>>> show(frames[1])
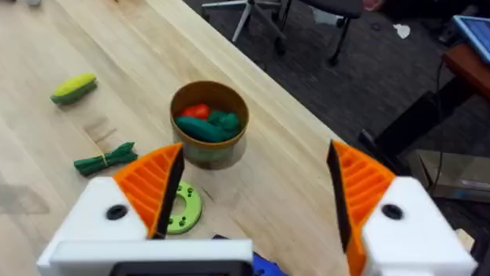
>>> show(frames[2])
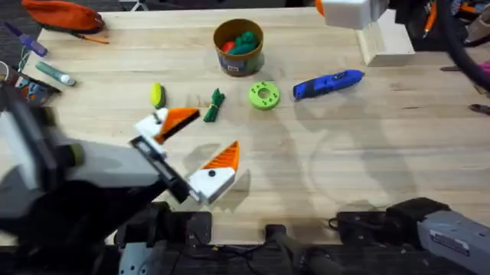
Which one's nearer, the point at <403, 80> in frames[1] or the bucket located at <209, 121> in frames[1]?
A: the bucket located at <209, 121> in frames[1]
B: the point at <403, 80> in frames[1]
A: the bucket located at <209, 121> in frames[1]
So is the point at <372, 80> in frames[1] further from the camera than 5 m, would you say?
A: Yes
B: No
B: No
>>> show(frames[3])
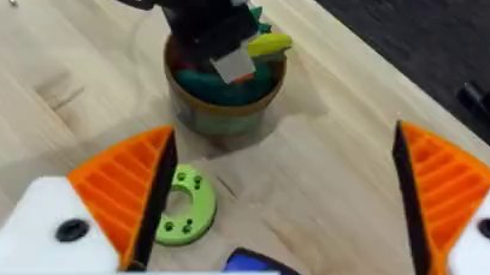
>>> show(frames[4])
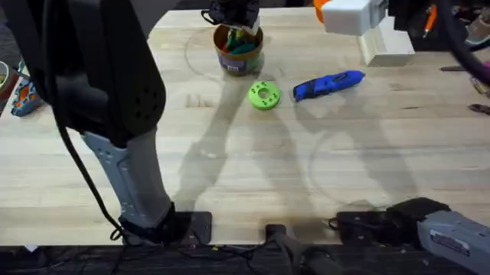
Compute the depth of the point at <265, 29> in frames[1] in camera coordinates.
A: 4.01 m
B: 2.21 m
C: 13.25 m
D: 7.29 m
B: 2.21 m
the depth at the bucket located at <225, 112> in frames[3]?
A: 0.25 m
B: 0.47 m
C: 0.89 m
B: 0.47 m
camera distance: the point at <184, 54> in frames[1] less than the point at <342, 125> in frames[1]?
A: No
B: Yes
B: Yes
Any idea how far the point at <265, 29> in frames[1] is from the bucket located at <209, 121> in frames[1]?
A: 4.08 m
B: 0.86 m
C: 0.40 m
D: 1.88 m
D: 1.88 m
